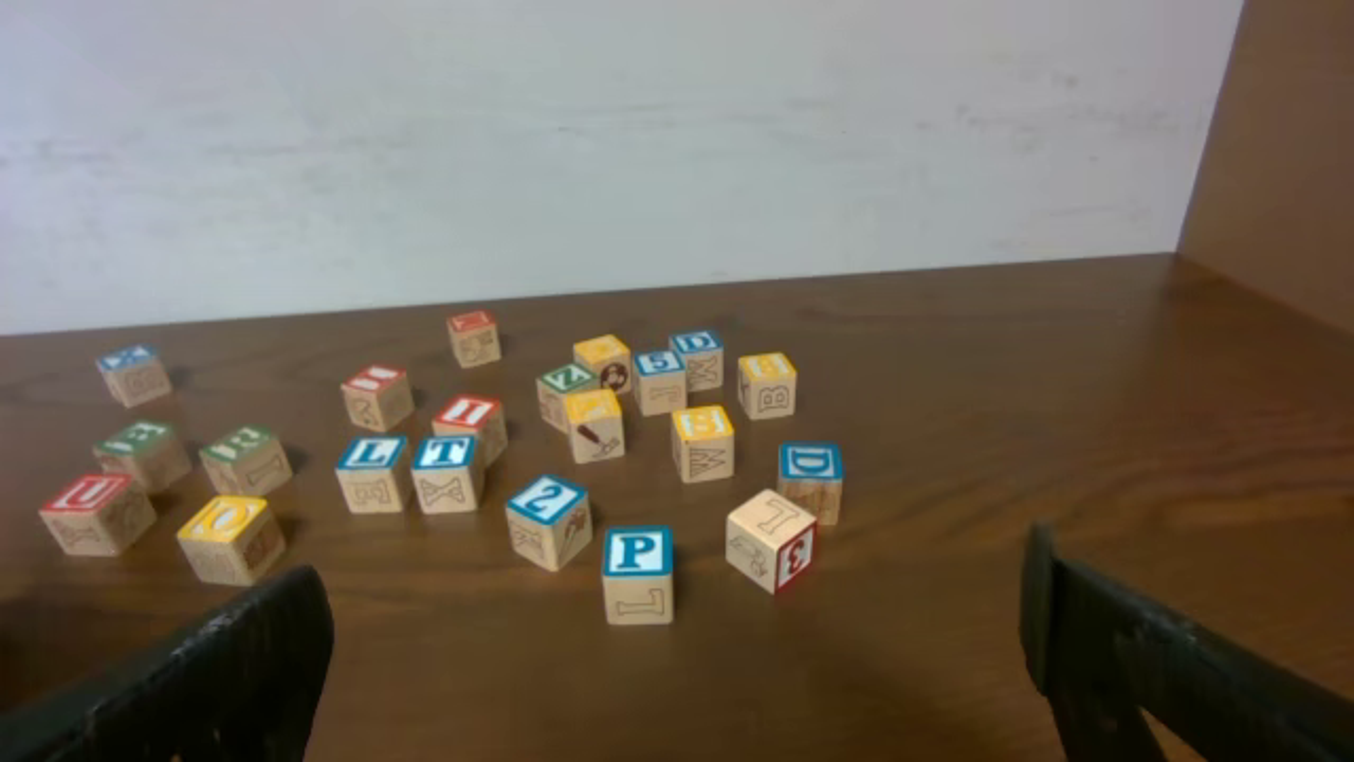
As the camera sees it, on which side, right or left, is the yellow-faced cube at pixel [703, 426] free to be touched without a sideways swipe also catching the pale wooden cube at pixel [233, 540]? right
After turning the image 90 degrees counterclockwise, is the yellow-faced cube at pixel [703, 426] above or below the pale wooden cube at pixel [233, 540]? above
